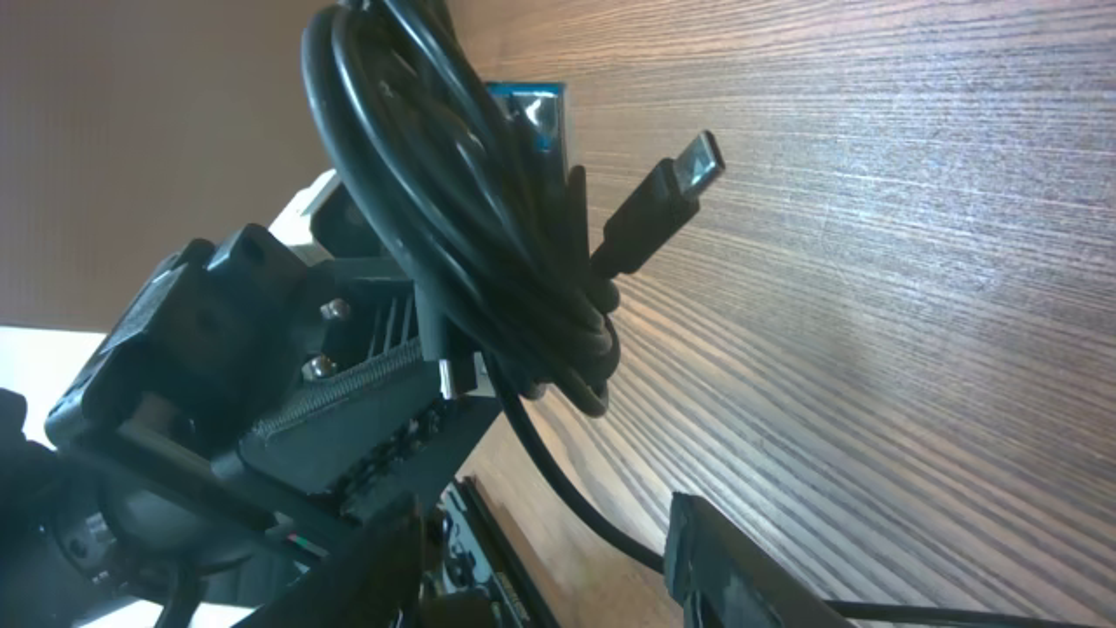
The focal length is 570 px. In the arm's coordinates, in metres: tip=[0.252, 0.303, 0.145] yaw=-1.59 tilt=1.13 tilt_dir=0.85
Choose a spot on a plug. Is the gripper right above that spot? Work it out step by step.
Plug: pixel (660, 206)
Going straight down, the gripper lands at: (977, 479)
Error right in the image ≈ 0.026 m (measured parallel to the ground, though from here the point appears left of the landing spot)
Error up in the image ≈ 0.048 m
Image right, in the arm's axes = (cos(yaw), sin(yaw)) = (cos(-1.59), sin(-1.59)) = (-0.019, -1.000)
Image up, in the arm's axes = (-sin(yaw), cos(yaw)) = (1.000, -0.019)
Move = error right · image right + error up · image up = 0.026 · (-0.019, -1.000) + 0.048 · (1.000, -0.019) = (0.048, -0.027) m
Goal = tip + move = (0.252, 0.303) + (0.048, -0.027) = (0.300, 0.276) m
Distance to move = √(0.048² + (-0.027)²) = 0.055 m
Lined up (within 0.02 m)? 0.055 ≥ 0.02, so no
